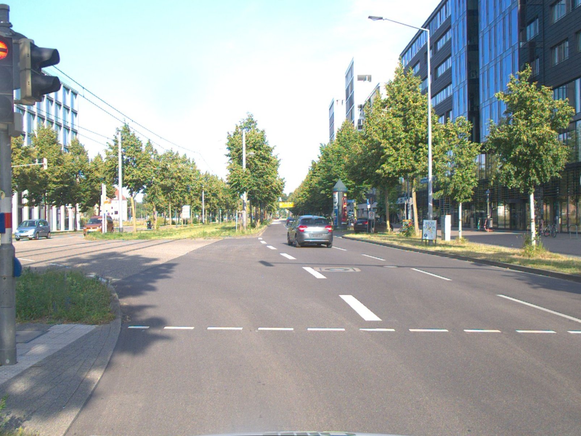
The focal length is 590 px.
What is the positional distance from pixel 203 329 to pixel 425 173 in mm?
23148

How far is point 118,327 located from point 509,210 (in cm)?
5230

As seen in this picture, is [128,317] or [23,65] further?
[128,317]

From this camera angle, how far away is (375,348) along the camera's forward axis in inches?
273

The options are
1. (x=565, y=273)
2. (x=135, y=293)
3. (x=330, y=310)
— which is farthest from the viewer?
(x=565, y=273)

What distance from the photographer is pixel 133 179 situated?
5518 centimetres

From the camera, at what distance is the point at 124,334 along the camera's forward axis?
7512 millimetres

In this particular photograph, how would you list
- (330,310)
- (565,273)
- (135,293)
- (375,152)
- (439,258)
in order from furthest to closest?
(375,152) > (439,258) > (565,273) > (135,293) > (330,310)

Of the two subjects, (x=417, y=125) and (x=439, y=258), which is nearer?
(x=439, y=258)

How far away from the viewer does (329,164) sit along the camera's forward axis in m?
66.7

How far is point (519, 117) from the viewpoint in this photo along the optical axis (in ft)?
66.8

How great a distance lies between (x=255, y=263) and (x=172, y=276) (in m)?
4.62

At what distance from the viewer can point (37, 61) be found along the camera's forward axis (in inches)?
229

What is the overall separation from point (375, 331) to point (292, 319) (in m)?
1.46

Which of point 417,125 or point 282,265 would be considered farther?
point 417,125

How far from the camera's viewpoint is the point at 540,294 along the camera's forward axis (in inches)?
468

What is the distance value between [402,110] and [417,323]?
102 feet

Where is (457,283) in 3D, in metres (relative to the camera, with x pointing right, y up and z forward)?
(3.86, -1.44, 13.67)

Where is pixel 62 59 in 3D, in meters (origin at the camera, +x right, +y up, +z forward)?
(-2.35, 1.55, 5.98)

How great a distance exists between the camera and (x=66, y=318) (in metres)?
8.22

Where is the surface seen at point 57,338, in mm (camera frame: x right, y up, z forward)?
(-2896, -1426, 7231)

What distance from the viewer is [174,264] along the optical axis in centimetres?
1813

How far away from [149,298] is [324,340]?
4.55 m
